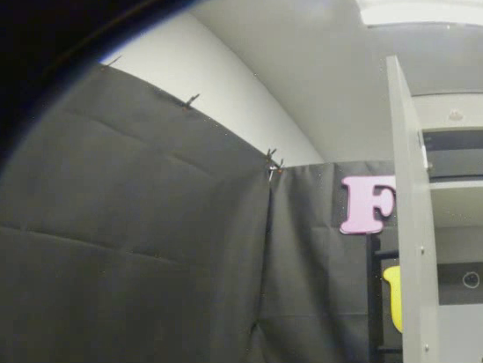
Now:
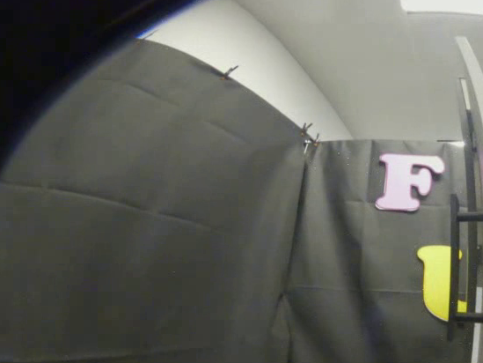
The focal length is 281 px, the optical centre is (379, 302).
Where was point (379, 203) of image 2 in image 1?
[343, 228]
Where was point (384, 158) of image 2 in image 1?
[347, 181]
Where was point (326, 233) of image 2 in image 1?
[294, 260]
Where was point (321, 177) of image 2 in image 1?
[286, 204]
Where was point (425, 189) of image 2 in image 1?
[387, 210]
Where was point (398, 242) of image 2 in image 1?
[362, 265]
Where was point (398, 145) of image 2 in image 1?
[361, 167]
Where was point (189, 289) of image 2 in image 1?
[165, 323]
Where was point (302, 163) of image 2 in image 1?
[267, 191]
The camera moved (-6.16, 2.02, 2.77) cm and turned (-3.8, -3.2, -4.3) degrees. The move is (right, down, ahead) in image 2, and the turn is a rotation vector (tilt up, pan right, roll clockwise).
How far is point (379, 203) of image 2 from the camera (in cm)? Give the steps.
Same point in image 1: (343, 228)
Lens distortion: too large to triangulate
Depth ≈ 109.8 cm
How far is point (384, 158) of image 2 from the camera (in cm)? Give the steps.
Same point in image 1: (347, 181)
Lens distortion: too large to triangulate
Depth ≈ 114.0 cm
